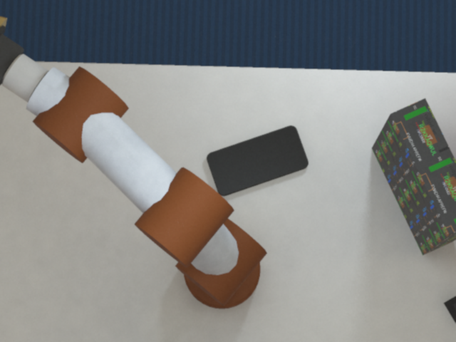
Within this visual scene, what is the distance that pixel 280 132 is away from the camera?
246.3 cm

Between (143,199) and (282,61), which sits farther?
(282,61)

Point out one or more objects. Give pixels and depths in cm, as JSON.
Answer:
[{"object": "box", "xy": [420, 174], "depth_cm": 215.9}]

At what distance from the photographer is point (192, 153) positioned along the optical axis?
2467 mm

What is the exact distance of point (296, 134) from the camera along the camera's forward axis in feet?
8.080

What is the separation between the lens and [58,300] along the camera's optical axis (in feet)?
7.970

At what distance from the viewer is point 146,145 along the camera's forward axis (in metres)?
2.096

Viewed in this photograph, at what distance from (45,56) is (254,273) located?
1.011 metres

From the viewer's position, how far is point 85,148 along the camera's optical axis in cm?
210.6

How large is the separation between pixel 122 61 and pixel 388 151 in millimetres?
1029

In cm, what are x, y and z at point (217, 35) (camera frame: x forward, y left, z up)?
(321.9, 2.2, 29.4)

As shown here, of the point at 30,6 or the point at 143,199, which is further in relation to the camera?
the point at 30,6

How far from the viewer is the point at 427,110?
217.3 cm

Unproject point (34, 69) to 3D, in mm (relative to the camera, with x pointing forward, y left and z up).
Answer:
(2126, 277, 145)

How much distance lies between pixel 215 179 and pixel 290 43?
833 millimetres

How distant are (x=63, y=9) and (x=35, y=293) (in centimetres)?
97.0

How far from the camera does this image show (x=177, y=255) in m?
2.021

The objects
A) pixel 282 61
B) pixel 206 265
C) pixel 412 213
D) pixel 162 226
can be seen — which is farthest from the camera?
pixel 282 61
